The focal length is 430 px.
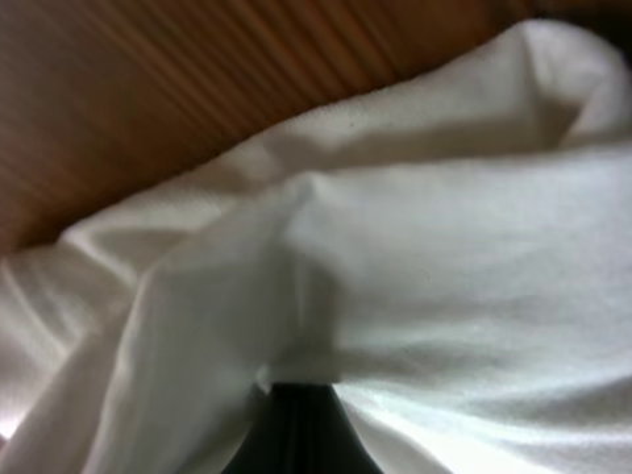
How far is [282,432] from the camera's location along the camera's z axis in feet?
0.213

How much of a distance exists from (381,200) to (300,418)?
40 mm

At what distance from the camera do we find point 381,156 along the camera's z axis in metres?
0.076

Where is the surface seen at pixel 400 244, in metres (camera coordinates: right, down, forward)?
(0.016, 0.001, 0.083)

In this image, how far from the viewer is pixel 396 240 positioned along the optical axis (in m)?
0.083

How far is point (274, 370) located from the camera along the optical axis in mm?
97

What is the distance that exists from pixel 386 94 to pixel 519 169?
0.089 feet

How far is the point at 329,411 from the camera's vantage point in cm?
7.1

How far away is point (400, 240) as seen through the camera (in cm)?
8.3

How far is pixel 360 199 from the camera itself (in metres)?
0.079

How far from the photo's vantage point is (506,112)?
0.072 meters

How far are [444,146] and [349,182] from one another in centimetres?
1.7

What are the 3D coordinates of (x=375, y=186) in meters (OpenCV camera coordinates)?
(0.011, -0.009, 0.078)

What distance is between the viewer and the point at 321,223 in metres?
0.082

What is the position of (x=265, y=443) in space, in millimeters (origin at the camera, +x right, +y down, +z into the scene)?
(-7, 30, 62)
